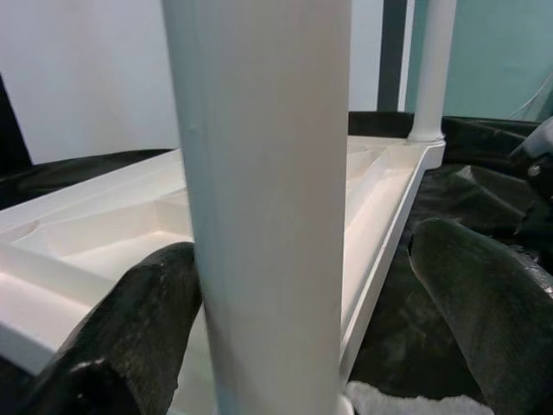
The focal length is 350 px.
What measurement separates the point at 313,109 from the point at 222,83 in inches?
0.75

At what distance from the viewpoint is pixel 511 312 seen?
2.49 inches

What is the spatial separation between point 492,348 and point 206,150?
68mm

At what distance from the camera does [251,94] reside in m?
0.068

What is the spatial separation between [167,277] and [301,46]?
5.4 cm

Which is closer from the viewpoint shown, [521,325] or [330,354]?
[521,325]

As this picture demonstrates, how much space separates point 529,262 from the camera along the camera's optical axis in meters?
0.071

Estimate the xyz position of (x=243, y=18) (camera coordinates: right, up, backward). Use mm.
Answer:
(-7, 35, -64)

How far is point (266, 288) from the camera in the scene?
8.1 cm

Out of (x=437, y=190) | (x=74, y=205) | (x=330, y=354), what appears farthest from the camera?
(x=437, y=190)

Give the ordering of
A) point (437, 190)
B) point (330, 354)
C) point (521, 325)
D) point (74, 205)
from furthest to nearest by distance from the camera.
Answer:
point (437, 190)
point (74, 205)
point (330, 354)
point (521, 325)

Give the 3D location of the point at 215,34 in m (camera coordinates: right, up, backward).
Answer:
(-0.012, 0.032, -0.065)

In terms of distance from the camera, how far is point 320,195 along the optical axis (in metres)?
0.081

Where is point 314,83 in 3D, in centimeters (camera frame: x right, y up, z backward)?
(0.7, 2.5, -7.1)

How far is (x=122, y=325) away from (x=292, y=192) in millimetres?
41

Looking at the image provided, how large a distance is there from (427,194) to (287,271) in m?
0.360

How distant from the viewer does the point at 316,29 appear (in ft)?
0.223

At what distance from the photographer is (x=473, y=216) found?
1.127ft

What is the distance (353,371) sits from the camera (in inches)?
6.13

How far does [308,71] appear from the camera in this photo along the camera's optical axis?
0.070m

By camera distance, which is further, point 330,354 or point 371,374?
point 371,374

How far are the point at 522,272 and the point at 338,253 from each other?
1.56 inches

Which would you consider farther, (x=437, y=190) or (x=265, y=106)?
(x=437, y=190)
